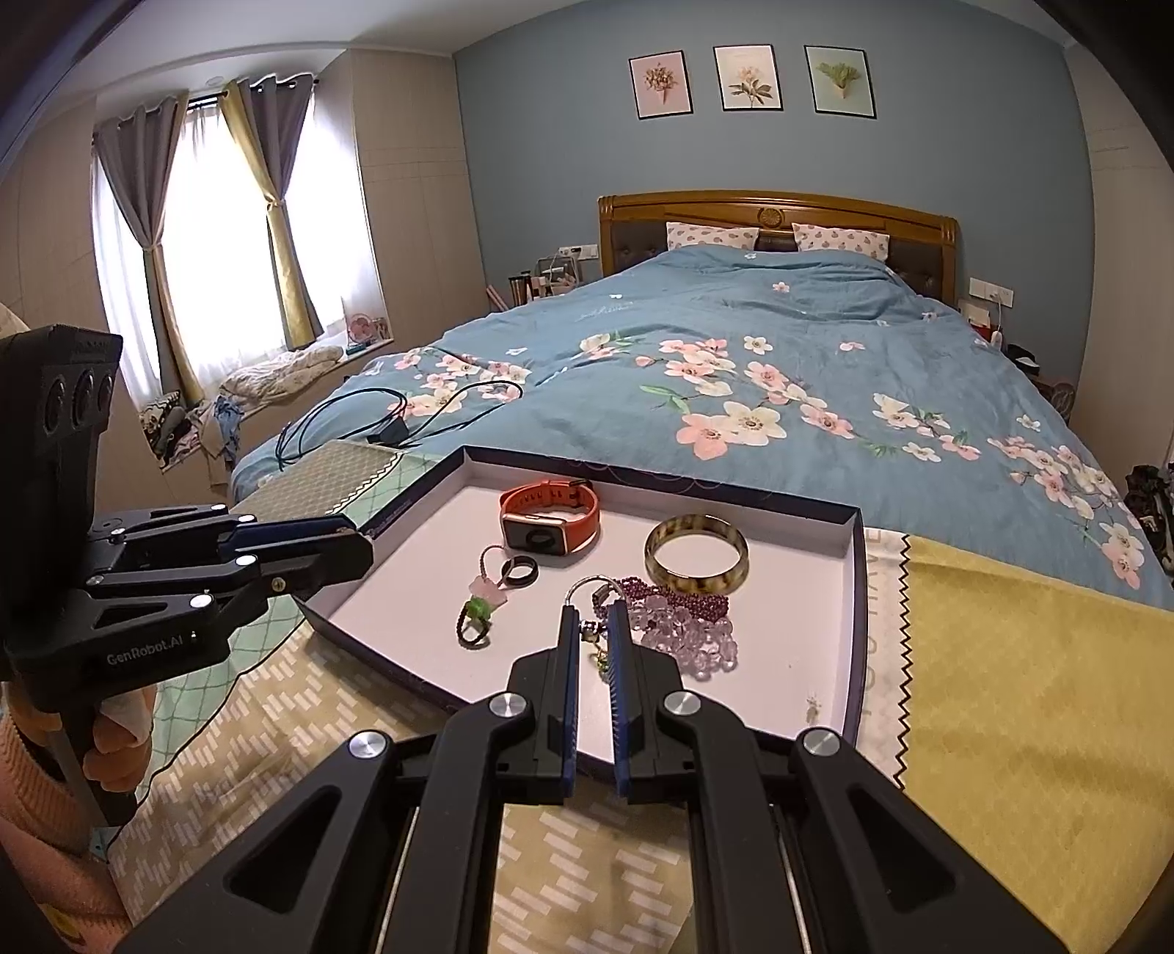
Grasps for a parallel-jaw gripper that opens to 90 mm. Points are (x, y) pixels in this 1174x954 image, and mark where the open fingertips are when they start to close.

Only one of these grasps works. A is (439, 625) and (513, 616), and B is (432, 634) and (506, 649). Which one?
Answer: A

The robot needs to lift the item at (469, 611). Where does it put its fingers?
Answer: [[442, 626], [510, 623]]

